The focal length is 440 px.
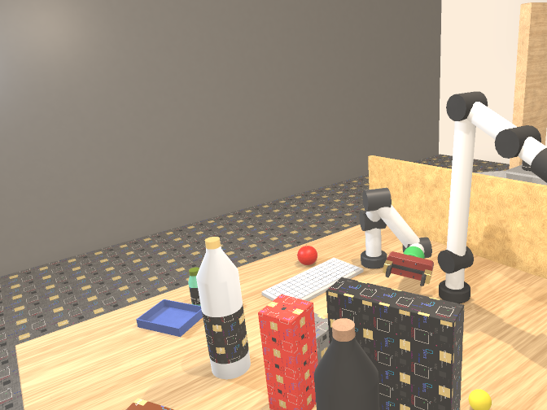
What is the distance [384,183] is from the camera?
1.686 m

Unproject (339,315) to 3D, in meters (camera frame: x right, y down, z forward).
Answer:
(0.106, 0.176, 0.699)

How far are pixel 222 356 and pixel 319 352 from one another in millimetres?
212

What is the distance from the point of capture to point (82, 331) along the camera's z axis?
4.012 feet

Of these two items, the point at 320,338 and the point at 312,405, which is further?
the point at 320,338

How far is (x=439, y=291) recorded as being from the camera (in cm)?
118.2

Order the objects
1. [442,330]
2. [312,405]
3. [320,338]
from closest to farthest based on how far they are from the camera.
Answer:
1. [442,330]
2. [312,405]
3. [320,338]

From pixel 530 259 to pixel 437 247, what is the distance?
30.5 centimetres

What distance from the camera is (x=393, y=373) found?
2.193ft

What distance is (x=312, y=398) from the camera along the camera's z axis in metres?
0.852

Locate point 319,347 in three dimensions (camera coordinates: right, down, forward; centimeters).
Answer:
(10.3, 31.7, 97.5)

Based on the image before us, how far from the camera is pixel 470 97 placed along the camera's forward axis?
98.0cm

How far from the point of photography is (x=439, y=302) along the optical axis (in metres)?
0.632

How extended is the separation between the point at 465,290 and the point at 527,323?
16.1 cm

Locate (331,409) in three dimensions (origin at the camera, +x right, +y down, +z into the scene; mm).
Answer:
(77, 268, 574)

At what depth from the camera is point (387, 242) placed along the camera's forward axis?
1569 mm

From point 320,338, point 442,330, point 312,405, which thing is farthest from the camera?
point 320,338

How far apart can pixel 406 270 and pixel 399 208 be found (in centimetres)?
52.2

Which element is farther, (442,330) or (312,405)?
(312,405)

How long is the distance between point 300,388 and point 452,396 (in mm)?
288

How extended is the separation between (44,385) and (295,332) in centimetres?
63.0

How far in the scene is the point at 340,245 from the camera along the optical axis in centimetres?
159.1
